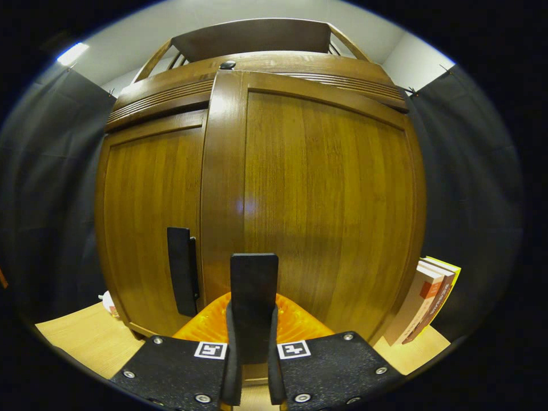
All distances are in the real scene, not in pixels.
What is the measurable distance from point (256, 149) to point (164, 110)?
0.702 feet

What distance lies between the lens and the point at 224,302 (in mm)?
107

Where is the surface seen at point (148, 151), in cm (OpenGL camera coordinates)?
(-19.8, 10.2, -23.1)

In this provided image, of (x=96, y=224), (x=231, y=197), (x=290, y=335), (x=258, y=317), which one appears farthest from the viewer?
(x=96, y=224)

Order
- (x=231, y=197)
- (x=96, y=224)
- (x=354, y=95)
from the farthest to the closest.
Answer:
1. (x=96, y=224)
2. (x=354, y=95)
3. (x=231, y=197)

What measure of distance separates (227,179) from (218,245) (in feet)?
0.20

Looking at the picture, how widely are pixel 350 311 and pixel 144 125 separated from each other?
1.494 feet

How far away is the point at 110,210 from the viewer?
9.10 inches

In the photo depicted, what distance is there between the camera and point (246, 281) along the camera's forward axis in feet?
0.33

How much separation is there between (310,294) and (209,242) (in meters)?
0.12

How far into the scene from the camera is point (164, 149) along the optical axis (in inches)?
9.05

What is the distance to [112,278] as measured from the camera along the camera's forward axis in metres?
0.23

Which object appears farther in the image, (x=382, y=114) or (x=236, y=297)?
(x=382, y=114)

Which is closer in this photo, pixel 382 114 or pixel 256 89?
pixel 256 89

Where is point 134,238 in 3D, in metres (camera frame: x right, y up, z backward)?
(-0.227, -0.062, -0.231)

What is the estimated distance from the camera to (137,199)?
0.23 metres

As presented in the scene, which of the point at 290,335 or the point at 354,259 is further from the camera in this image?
the point at 354,259

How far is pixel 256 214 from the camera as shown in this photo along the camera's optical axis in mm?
156

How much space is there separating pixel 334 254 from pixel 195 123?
0.27 m

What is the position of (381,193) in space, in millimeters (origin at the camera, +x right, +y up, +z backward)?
(127, 16, -188)

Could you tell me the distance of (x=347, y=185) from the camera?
178 mm

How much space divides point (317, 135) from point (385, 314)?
31.3 cm

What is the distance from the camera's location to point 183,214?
0.743ft
